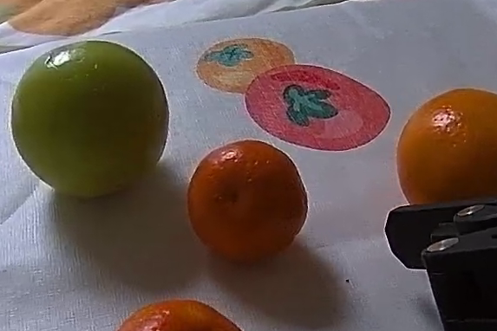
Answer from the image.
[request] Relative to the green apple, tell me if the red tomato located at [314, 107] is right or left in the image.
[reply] Right
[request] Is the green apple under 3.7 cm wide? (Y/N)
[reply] N
